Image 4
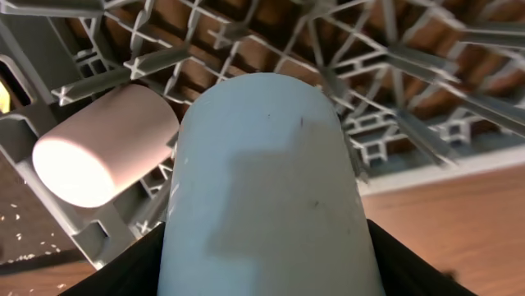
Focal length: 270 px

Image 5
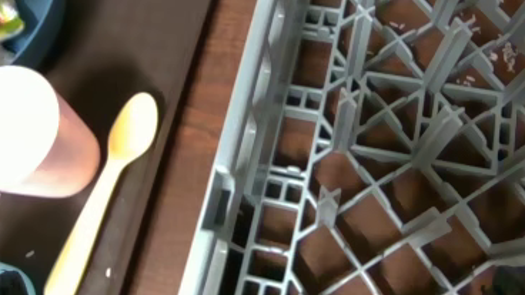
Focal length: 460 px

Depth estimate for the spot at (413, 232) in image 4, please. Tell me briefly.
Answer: Looks like 29.0 centimeters.
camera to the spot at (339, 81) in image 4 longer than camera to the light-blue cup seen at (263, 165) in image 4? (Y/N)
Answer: Y
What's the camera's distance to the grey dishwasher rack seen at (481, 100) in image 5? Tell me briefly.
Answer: Approximately 31.6 centimeters.
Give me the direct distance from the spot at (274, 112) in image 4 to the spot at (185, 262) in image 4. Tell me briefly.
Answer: About 4.9 centimeters apart.
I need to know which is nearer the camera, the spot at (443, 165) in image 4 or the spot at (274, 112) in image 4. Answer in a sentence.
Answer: It's the spot at (274, 112) in image 4.
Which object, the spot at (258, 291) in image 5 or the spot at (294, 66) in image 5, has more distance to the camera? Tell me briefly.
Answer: The spot at (294, 66) in image 5.
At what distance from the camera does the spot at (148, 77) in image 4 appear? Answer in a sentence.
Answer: The spot at (148, 77) in image 4 sits about 23.3 centimeters away.
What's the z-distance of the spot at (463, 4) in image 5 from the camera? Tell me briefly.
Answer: Depth: 33.7 centimeters.
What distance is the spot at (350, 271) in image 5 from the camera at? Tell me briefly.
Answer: About 28.9 centimeters.
